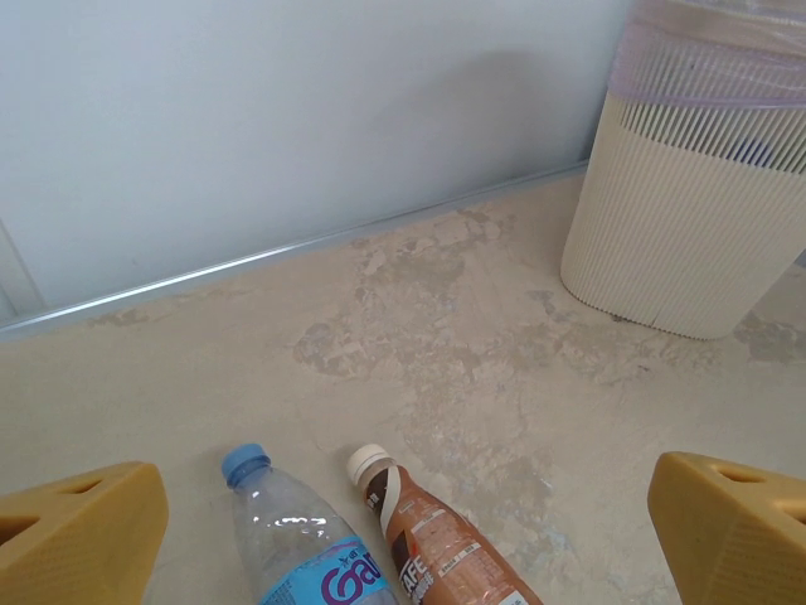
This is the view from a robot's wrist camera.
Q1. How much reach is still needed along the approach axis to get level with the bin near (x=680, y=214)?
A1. 36 centimeters

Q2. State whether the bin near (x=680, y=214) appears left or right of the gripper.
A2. right

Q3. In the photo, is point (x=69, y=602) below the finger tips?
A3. yes

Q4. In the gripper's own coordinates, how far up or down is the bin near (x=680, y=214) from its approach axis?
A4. down: 5 centimeters

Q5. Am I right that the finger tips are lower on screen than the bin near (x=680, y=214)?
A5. yes

